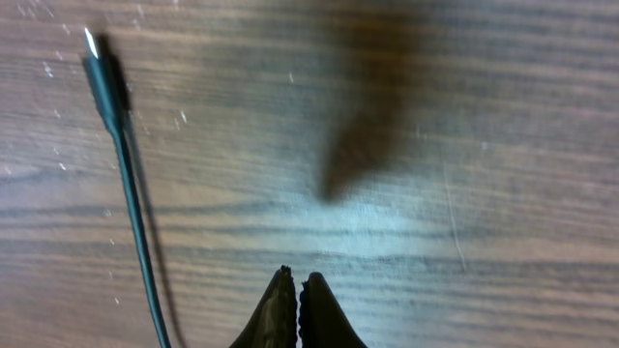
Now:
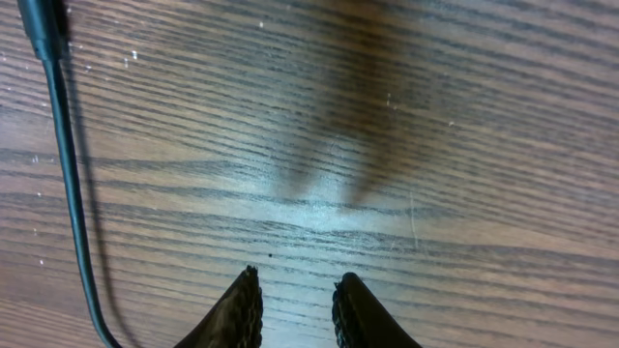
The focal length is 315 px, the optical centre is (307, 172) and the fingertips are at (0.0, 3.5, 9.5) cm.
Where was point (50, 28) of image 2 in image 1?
[116, 105]
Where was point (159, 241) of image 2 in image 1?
[216, 277]
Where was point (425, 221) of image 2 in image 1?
[470, 242]
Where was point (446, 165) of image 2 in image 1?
[485, 187]
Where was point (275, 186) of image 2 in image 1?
[318, 220]
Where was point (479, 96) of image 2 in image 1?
[509, 118]
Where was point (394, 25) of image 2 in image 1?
[413, 65]
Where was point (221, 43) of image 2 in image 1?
[258, 101]
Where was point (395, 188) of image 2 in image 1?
[435, 213]
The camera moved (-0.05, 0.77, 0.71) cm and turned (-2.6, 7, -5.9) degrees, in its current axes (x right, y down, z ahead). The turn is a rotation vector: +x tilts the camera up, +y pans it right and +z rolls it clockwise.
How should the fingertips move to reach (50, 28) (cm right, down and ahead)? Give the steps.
Same point in image 1: (116, 105)
Lens distortion: small
With the camera's turn undone = (116, 105) rotated by (2.6, -7, 5.9) degrees = (66, 60)
Parallax in y = 60 - 28 = 32 px
Pixels from centre = 60 - 172 = -112 px
Depth = (focal length × move down - pixels from centre × move ahead) / parallax = (315 × 0.77 - (-112) × 0.71) / 32 = (242.55 - (-79.52)) / 32 = 322.07 / 32 = 10.1 cm
Right of the camera = (x - centre x) × depth / focal length = (50 - 307) × 10.1 / 315 = -8.2 cm
Down from the camera = (y - centre y) × depth / focal length = (28 - 172) × 10.1 / 315 = -4.6 cm
Offset = (right, down, depth) - fingertips = (-8.2, -4.6, 10.1) - (0.0, 3.5, 9.5) = (-8.2, -8.1, 0.6) cm
Would the fingertips close on that exact spot? no
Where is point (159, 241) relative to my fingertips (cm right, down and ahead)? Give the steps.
Same point in image 1: (216, 277)
Lens distortion: small
With the camera's turn undone = (216, 277) rotated by (2.6, -7, 5.9) degrees = (164, 254)
Parallax in y = 254 - 241 = 13 px
Pixels from centre = 254 - 172 = 82 px
Depth = (focal length × move down - pixels from centre × move ahead) / parallax = (315 × 0.77 - 82 × 0.71) / 13 = (242.55 - 58.22) / 13 = 184.33 / 13 = 14.2 cm
Right of the camera = (x - centre x) × depth / focal length = (159 - 307) × 14.2 / 315 = -6.7 cm
Down from the camera = (y - centre y) × depth / focal length = (241 - 172) × 14.2 / 315 = 3.1 cm
Offset = (right, down, depth) - fingertips = (-6.7, 3.1, 14.2) - (0.0, 3.5, 9.5) = (-6.7, -0.4, 4.7) cm
Would the fingertips close on that exact spot? no
